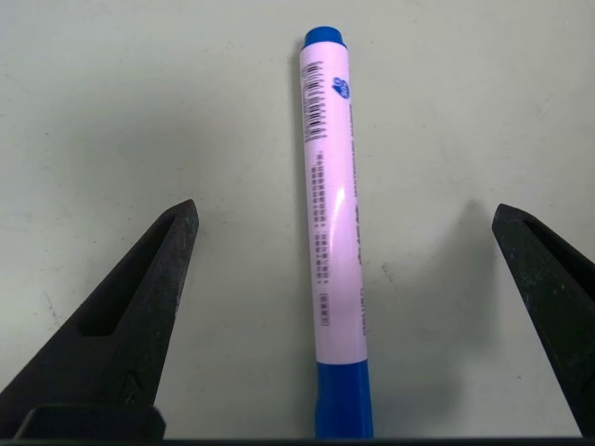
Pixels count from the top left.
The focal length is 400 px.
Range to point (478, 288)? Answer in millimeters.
129 mm
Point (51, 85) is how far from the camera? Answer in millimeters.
144 mm
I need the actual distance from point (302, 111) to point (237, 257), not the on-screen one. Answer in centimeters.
5.3 cm
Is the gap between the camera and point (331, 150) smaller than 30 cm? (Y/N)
Y
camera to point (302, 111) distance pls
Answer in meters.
0.131 m
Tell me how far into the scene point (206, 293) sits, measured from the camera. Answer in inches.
5.2 in
